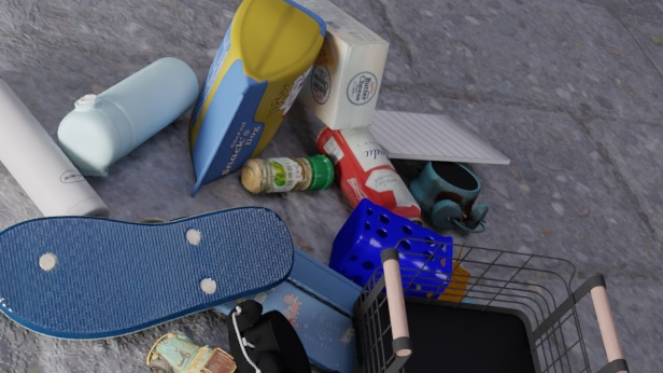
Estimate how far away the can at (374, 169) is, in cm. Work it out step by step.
Opposite edges: (322, 129), (421, 219)
Real span across the line of sight ≈ 16.1 cm
Apparent span = √((421 - 322)² + (219 - 129)²) = 134 px
Focal length ≈ 990 px
Depth = focal length · real span / apparent span = 990 · 16.1 / 134 = 118.9 cm
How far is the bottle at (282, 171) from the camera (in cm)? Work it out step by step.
Opposite edges: (240, 177), (334, 171)
Real span across the line of sight ≈ 10.9 cm
Apparent span = √((334 - 240)² + (177 - 171)²) = 94 px
Depth = focal length · real span / apparent span = 990 · 10.9 / 94 = 114.8 cm
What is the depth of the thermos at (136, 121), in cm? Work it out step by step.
Opposite edges: (68, 157), (186, 63)
Real span across the line of sight ≈ 15.9 cm
Apparent span = √((186 - 68)² + (157 - 63)²) = 151 px
Depth = focal length · real span / apparent span = 990 · 15.9 / 151 = 104.2 cm
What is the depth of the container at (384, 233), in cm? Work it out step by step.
Opposite edges: (339, 231), (450, 282)
Real span across the line of sight ≈ 13.7 cm
Apparent span = √((450 - 339)² + (282 - 231)²) = 122 px
Depth = focal length · real span / apparent span = 990 · 13.7 / 122 = 111.2 cm
